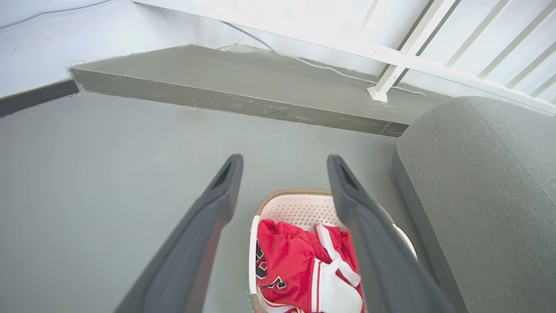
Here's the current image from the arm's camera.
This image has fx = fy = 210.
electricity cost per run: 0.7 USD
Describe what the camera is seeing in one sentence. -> A two-fingered gripper is over a basket of red and white clothing on a grey floor, with a grey upholstered piece on the right and a white railing at the back.
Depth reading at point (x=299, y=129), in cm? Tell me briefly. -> Around 71.6 centimetres.
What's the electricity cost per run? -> 0.7 USD
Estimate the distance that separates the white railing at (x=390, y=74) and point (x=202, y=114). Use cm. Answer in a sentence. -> That's roughly 68.0 centimetres.
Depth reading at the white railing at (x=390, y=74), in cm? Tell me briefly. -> Around 77.3 centimetres.
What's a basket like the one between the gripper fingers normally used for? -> Holding laundry or other household items.
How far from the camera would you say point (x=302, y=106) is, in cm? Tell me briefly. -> 68.7 centimetres, roughly.
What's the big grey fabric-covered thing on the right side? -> It looks like part of an upholstered sofa or similar seat.
